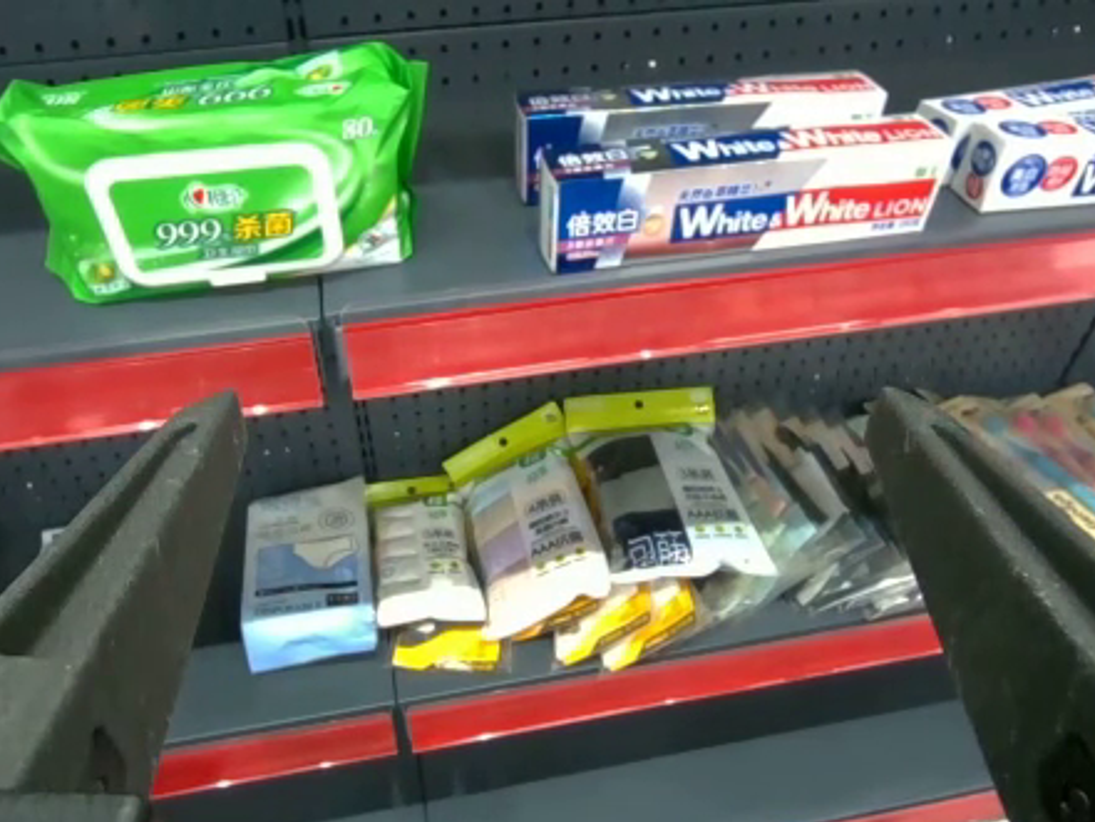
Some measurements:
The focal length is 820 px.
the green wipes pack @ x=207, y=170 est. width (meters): 0.106
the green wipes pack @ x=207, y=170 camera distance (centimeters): 38.3
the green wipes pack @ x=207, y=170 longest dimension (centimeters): 18.1
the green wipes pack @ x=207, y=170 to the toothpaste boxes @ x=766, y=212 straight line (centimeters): 28.3
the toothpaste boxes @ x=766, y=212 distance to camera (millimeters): 433
